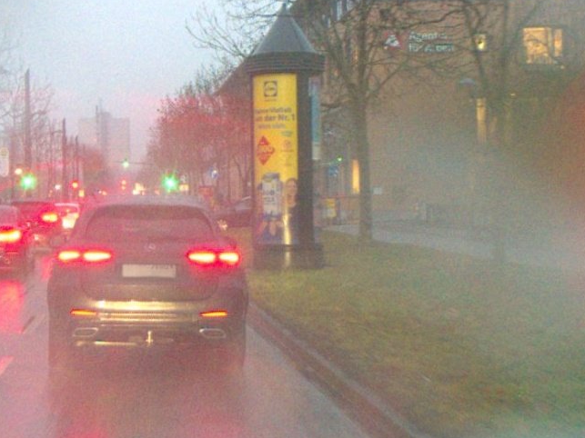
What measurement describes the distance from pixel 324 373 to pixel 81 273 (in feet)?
7.49

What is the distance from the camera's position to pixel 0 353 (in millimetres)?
12584

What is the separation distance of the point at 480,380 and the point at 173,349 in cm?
288

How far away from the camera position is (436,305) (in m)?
19.2

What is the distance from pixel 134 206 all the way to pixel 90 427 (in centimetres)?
187

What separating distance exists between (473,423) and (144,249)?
4336mm

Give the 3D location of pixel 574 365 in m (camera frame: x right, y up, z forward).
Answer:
(2.35, -1.16, 12.39)

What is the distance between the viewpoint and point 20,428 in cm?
1248

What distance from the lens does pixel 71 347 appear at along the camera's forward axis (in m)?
12.7

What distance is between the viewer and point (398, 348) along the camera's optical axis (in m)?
14.1

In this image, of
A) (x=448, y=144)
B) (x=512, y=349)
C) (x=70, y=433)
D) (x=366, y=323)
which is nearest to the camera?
(x=70, y=433)

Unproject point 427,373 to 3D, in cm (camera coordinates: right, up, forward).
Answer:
(110, -121, 1212)

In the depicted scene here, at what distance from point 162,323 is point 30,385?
49.4 inches

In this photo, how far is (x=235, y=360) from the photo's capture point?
12878mm

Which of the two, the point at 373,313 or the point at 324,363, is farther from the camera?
the point at 373,313

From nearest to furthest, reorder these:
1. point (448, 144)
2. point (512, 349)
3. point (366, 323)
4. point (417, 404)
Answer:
1. point (417, 404)
2. point (512, 349)
3. point (366, 323)
4. point (448, 144)

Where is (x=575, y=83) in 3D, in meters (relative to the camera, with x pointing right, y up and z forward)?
(11.28, 5.18, 59.45)

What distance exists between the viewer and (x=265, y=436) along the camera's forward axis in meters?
12.8

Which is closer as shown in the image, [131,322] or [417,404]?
[417,404]

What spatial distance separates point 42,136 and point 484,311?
7.32 metres

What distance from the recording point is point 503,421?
9.26 meters

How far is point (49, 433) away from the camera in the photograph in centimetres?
1267

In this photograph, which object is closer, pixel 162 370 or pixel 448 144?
pixel 162 370
